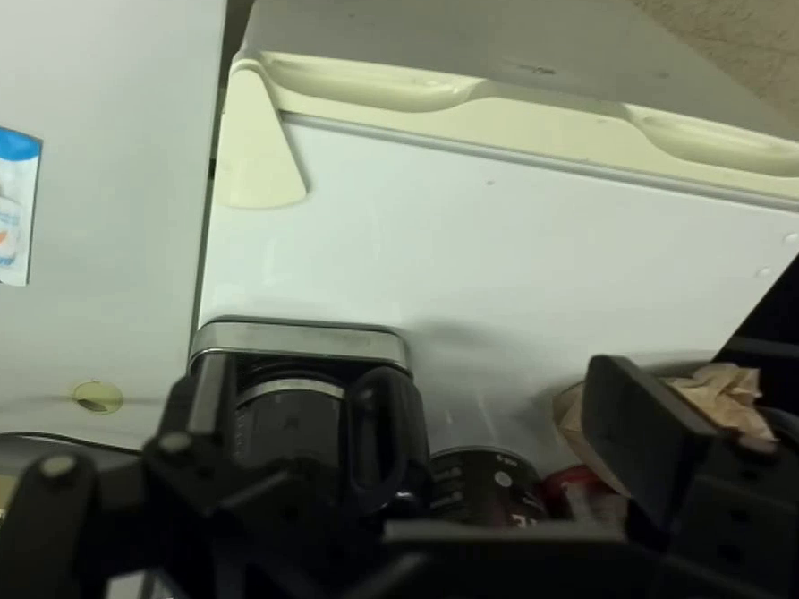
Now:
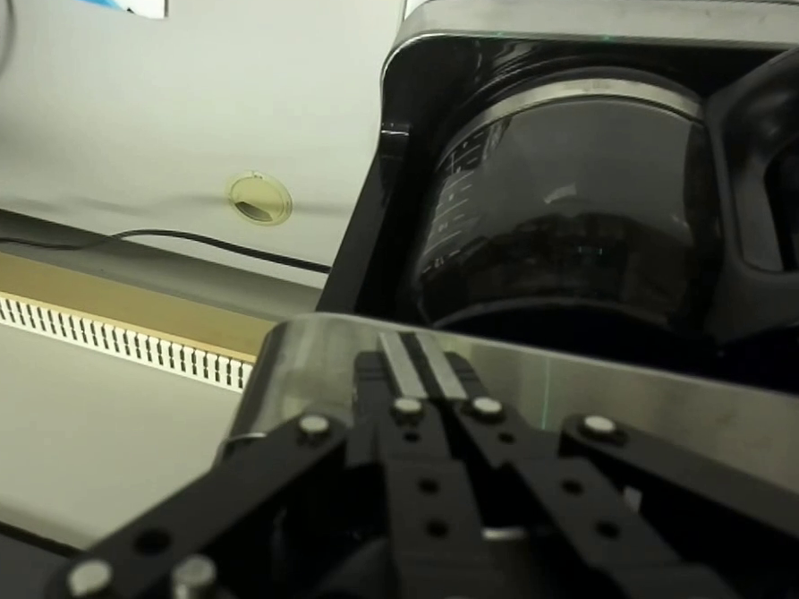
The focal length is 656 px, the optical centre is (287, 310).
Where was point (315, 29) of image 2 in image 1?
[139, 294]
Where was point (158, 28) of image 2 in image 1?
[21, 290]
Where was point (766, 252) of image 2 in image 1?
[364, 474]
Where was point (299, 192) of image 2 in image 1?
[128, 390]
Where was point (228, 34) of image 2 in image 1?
[75, 295]
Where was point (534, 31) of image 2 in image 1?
[266, 349]
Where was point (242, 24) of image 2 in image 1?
[86, 290]
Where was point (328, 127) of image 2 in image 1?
[151, 349]
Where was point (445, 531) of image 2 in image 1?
on the gripper
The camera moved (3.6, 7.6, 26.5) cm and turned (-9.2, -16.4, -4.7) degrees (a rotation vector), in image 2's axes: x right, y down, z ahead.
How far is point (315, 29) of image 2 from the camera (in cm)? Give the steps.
Same point in image 1: (139, 294)
Lens distortion: small
Corrected for the turn = (139, 294) rotated by (9.2, 16.4, 4.7) degrees = (335, 184)
Disparity in y = 184 - 29 = 155 px
Pixels from centre = 184 - 310 = -126 px
Depth = (focal length · move down - pixels from centre · move ahead) / disparity = (656 · 7.6 - (-126) · 26.5) / 155 = (4985.6 - (-3339)) / 155 = 8324.6 / 155 = 53.7 cm
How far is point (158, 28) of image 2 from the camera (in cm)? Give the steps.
Same point in image 1: (21, 290)
Lens distortion: small
Corrected for the turn = (21, 290) rotated by (9.2, 16.4, 4.7) degrees = (226, 174)
Disparity in y = 174 - 28 = 146 px
Pixels from centre = 174 - 310 = -136 px
Depth = (focal length · move down - pixels from centre · move ahead) / disparity = (656 · 7.6 - (-136) · 26.5) / 146 = (4985.6 - (-3604)) / 146 = 8589.6 / 146 = 58.8 cm
